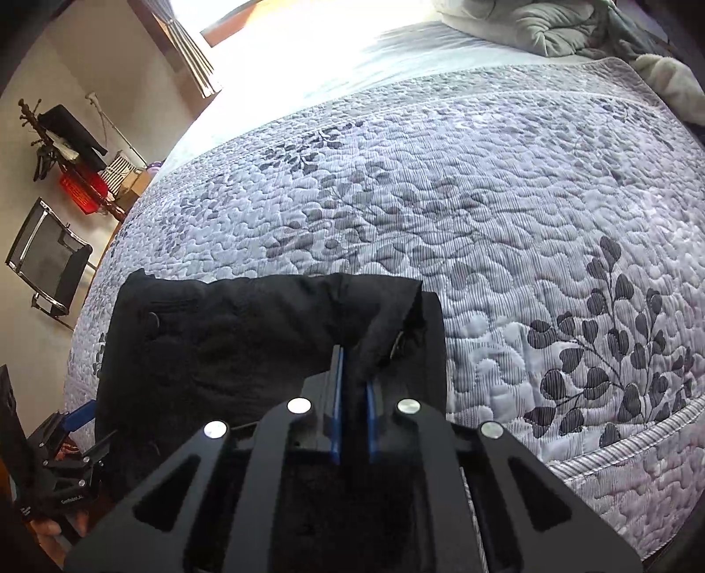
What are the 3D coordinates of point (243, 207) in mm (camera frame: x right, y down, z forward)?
(-158, -117, 349)

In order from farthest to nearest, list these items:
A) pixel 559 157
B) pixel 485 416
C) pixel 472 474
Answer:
1. pixel 559 157
2. pixel 485 416
3. pixel 472 474

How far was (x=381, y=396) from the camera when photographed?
0.082 metres

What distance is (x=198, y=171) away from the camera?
1.728 feet

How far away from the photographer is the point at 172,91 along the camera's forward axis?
54.61 inches

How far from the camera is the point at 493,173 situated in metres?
0.229

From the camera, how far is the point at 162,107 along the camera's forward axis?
1.494 meters

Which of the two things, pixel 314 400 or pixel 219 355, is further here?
pixel 219 355

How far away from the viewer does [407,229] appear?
23.4 cm

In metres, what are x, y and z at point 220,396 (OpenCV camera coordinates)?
(-0.067, 0.054, 0.116)

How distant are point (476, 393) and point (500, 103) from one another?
0.408 m

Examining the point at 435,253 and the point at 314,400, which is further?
the point at 435,253

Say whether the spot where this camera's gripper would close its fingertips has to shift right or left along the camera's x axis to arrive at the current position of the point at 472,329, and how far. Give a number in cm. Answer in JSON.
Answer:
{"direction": "right", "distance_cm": 8.0}

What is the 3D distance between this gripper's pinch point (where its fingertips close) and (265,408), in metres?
0.049

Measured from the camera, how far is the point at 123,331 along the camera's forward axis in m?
0.146

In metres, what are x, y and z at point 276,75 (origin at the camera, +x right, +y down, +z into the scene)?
(-0.342, -0.938, 0.869)

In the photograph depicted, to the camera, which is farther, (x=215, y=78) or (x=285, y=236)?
(x=215, y=78)

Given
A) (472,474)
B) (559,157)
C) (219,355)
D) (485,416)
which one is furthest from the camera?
(559,157)

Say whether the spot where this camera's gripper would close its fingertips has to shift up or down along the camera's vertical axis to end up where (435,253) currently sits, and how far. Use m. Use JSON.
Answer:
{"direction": "up", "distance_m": 0.066}

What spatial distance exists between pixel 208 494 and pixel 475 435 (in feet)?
0.230

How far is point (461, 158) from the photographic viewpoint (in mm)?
254

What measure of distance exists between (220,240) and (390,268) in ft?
0.780

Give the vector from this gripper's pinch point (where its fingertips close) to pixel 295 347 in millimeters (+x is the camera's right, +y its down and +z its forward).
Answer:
(-29, -9, -5)

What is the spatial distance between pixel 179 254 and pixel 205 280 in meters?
0.108

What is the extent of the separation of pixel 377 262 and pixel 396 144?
7.36 inches

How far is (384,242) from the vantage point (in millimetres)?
235

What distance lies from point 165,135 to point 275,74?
1760 millimetres
